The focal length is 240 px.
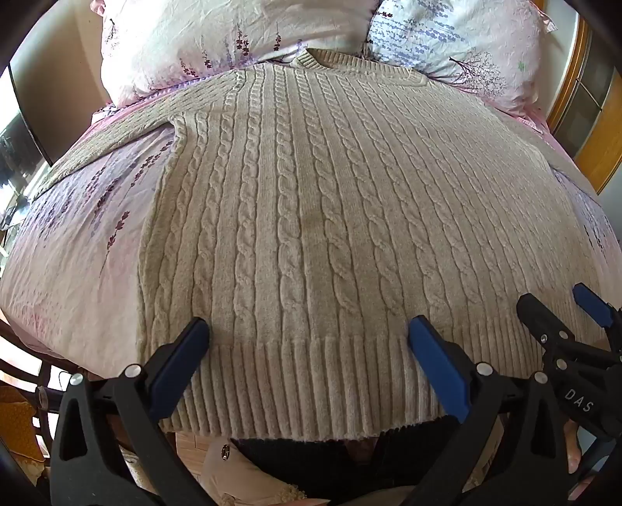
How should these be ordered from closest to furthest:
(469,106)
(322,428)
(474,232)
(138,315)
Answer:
1. (322,428)
2. (138,315)
3. (474,232)
4. (469,106)

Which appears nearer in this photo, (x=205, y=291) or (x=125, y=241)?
(x=205, y=291)

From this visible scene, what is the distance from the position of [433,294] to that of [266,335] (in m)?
0.09

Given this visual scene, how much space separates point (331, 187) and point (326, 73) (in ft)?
0.83

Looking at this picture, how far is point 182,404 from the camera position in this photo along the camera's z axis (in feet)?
0.28

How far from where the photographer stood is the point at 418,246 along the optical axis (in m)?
0.13

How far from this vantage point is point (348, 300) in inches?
4.55

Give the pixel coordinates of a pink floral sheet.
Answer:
[78,233]

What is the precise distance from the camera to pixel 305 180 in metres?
0.15

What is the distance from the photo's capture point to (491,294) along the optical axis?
116 mm

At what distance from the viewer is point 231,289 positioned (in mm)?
117

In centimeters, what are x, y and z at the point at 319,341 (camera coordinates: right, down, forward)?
(0.5, 4.1, 10.5)

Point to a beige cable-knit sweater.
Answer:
[311,194]

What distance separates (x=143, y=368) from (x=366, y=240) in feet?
0.41

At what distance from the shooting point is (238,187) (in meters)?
0.15

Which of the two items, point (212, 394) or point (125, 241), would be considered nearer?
point (212, 394)

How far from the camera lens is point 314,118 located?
19.9 centimetres

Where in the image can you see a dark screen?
(15, 150)

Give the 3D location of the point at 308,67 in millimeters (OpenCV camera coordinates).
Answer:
(-1, -291, 290)

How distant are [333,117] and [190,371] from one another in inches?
9.10
